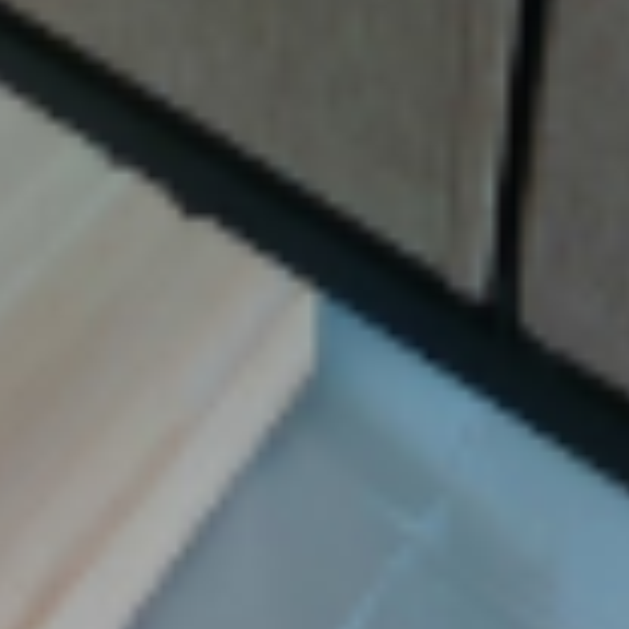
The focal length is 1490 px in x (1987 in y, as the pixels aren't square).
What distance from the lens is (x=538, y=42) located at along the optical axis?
1.164 feet

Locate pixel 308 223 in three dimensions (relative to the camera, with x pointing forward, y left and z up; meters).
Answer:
(0.418, 0.002, 0.019)

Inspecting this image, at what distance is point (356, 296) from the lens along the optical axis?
413 millimetres

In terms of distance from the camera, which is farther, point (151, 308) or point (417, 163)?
point (151, 308)

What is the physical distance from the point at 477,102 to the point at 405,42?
23mm

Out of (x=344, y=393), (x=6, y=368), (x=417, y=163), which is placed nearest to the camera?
(x=417, y=163)

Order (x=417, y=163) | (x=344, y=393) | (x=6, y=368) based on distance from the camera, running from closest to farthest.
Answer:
(x=417, y=163), (x=6, y=368), (x=344, y=393)

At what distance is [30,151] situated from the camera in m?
0.589

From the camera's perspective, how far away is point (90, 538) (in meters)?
0.710

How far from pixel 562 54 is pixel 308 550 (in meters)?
0.508

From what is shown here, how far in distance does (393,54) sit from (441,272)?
46 mm

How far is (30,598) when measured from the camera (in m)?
0.679

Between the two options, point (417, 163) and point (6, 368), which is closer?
point (417, 163)

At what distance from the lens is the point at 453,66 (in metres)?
0.372

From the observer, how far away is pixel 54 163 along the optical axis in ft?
1.986

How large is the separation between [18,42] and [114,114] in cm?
3.9

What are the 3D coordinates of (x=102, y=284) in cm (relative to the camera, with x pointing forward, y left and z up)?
(65.8, 9.3, 1.0)

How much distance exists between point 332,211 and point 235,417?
400mm

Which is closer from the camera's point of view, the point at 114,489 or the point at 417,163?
the point at 417,163

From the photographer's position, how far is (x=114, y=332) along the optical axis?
678 millimetres

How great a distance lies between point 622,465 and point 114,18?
0.175 metres

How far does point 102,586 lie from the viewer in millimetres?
733

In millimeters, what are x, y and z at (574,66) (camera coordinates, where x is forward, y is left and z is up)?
(350, -62, 44)
